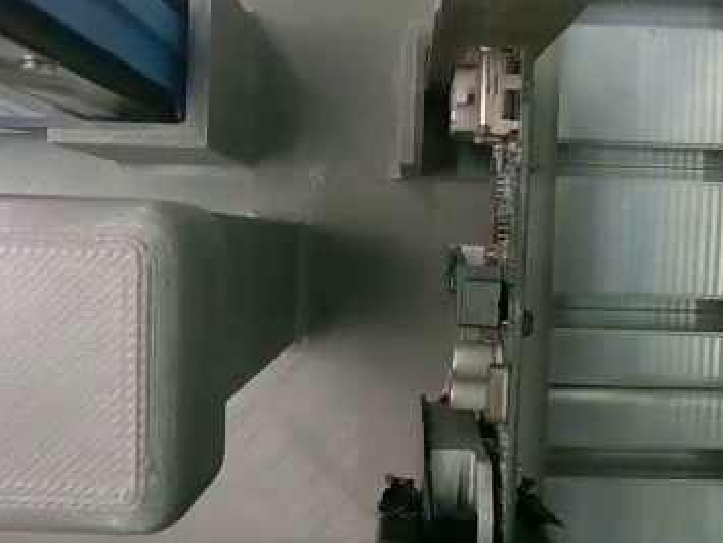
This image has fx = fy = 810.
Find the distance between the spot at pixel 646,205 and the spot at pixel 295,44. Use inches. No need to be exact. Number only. 4
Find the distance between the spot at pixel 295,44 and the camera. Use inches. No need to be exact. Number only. 8
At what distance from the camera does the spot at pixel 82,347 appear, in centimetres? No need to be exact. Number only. 7
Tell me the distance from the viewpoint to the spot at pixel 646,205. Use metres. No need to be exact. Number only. 0.21
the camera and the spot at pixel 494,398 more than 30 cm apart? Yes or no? no
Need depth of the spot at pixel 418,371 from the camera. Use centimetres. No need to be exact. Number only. 21
